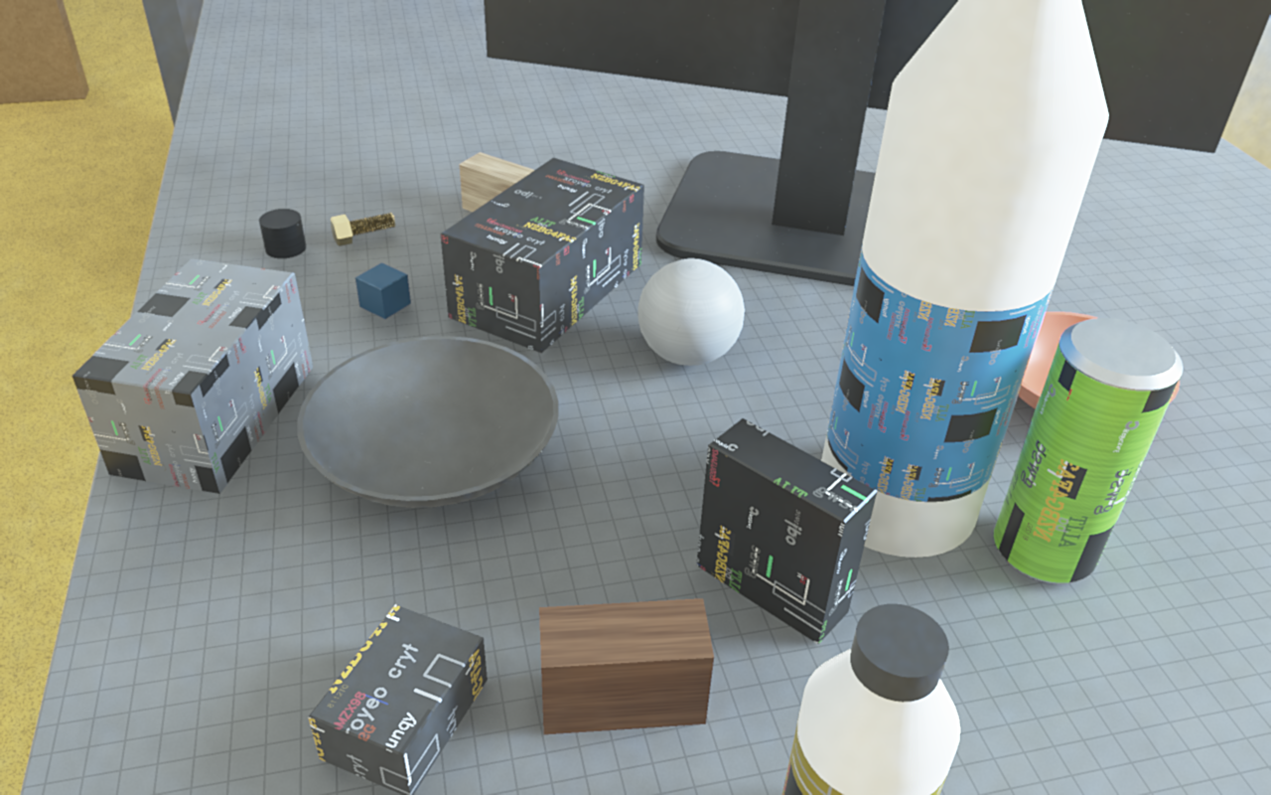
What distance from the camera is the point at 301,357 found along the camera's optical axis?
64.9cm

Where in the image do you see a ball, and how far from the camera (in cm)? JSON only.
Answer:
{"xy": [690, 312], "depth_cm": 63.7}

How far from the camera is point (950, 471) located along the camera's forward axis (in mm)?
521

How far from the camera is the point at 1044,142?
413 millimetres

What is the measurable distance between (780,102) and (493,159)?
330 millimetres

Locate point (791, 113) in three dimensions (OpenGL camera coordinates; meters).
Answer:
(0.111, 0.200, -0.752)

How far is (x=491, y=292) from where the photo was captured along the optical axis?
2.231 ft

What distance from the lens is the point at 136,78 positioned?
3.17 m

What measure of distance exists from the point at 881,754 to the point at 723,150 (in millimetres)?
668

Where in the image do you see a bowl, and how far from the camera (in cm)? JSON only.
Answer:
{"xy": [428, 420], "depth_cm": 62.5}

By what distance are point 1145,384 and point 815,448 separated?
0.20 m

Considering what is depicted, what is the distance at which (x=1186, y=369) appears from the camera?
69.7 cm

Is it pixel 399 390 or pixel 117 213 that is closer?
pixel 399 390

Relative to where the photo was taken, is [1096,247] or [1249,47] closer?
[1249,47]

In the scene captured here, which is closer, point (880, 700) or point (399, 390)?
point (880, 700)

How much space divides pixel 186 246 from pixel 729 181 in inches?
16.45

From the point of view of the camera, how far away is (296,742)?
0.46 meters

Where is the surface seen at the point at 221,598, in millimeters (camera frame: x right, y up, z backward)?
(-203, -99, -522)

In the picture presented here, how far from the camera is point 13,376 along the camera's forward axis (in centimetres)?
204.3
